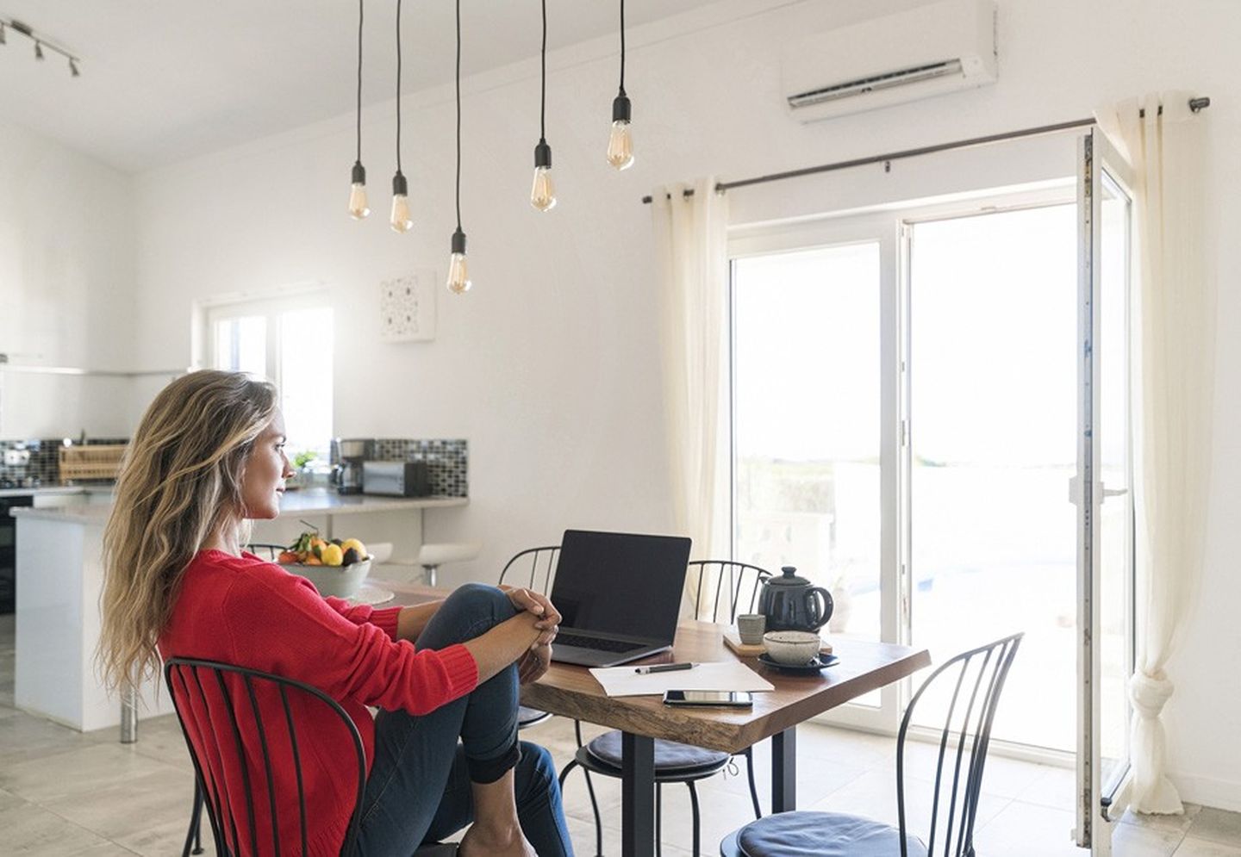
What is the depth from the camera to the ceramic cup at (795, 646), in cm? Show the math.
Opposite edges: (762, 644), (822, 644)
Real span across the view ~ 10.7 cm
Span in the image = 822 - 762 = 60 px
Focal length ~ 1040 px
Distance = focal length * real span / span in the image = 1040 * 10.7 / 60 = 185.5 cm
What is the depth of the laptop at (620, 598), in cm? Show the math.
Opposite edges: (550, 598), (682, 598)
Real span across the view ~ 26.6 cm
Span in the image = 682 - 550 = 132 px
Distance = focal length * real span / span in the image = 1040 * 26.6 / 132 = 209.6 cm
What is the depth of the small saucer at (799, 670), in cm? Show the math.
Opposite edges: (758, 661), (839, 660)
Real span across the view ~ 14.5 cm
Span in the image = sqrt((839 - 758)**2 + (661 - 660)**2) = 81 px
Distance = focal length * real span / span in the image = 1040 * 14.5 / 81 = 186.2 cm
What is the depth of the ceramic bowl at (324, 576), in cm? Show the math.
Opposite edges: (278, 564), (371, 561)
Real span across the view ~ 22.0 cm
Span in the image = sqrt((371 - 278)**2 + (564 - 561)**2) = 93 px
Distance = focal length * real span / span in the image = 1040 * 22.0 / 93 = 246.0 cm
